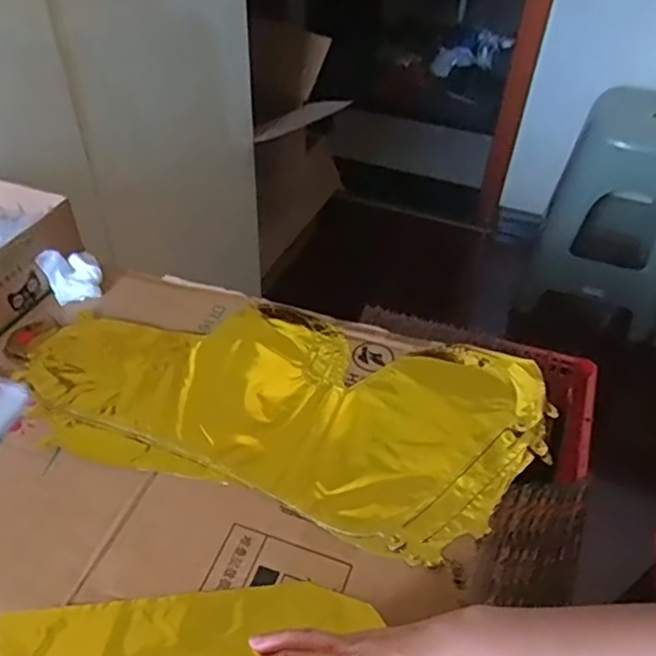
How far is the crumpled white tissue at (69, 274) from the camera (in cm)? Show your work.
Edge pixels: (40, 270), (102, 270)
Real span ≈ 6.1 cm
Span in pixels = 102 - 40 = 62 px
Focal length ≈ 630 px
Depth = focal length × real span / span in pixels = 630 × 6.1 / 62 = 62.0 cm
